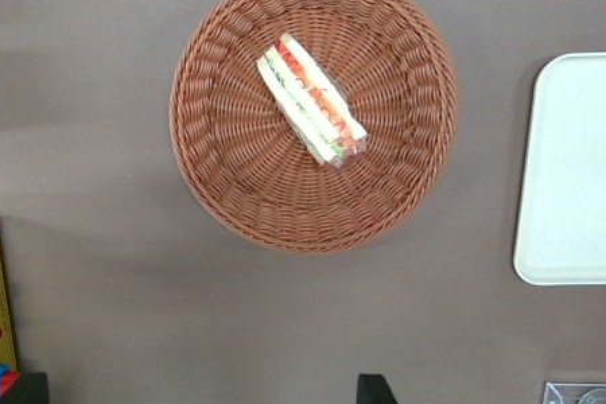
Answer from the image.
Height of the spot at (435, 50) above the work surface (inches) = 2
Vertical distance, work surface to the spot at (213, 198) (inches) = 2
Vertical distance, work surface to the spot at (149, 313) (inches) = 0
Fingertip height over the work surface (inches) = 18
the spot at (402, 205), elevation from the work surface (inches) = 2
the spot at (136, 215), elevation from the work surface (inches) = 0
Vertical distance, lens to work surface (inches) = 23
